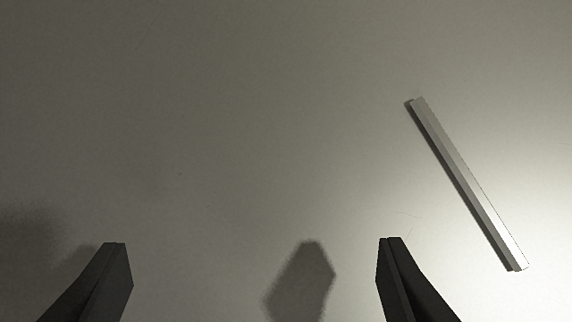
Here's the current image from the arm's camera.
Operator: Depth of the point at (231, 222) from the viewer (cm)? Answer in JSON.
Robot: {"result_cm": 19.5}
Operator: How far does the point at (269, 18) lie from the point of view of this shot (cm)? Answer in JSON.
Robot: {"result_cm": 22.1}
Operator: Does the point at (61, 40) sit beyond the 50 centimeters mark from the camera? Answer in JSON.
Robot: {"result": false}
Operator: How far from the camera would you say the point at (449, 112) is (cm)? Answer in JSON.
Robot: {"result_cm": 20.7}
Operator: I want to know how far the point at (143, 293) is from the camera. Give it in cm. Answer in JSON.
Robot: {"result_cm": 18.7}
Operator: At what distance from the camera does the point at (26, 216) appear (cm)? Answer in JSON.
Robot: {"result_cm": 19.7}
